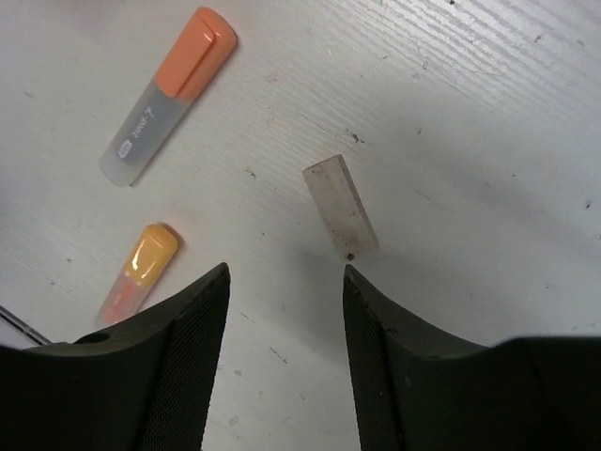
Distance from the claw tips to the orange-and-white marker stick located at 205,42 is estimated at 0.116 m.
